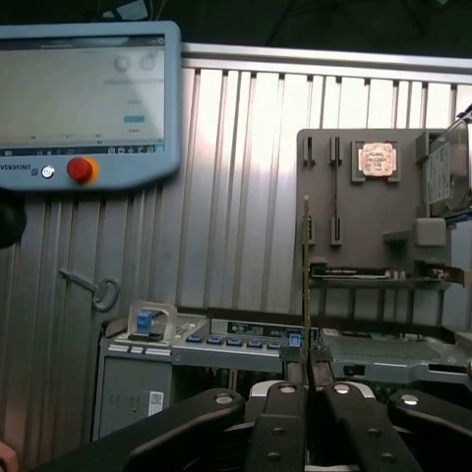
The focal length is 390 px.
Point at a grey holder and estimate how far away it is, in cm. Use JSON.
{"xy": [358, 226], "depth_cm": 52.3}
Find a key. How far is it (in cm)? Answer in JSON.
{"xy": [93, 287], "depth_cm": 53.9}
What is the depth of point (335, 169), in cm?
52.2
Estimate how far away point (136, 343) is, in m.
0.372
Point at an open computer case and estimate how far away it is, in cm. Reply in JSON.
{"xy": [358, 348], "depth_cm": 41.8}
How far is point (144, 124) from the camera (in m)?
0.515
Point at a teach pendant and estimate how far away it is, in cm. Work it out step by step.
Location: (64, 98)
Edges: (73, 24), (73, 190)
Span in the image = 190 − 24 = 166 px
Physical span ≈ 22.8 cm
Depth = focal length × physical span ÷ span in the image = 390 × 22.8 ÷ 166 = 53.6 cm
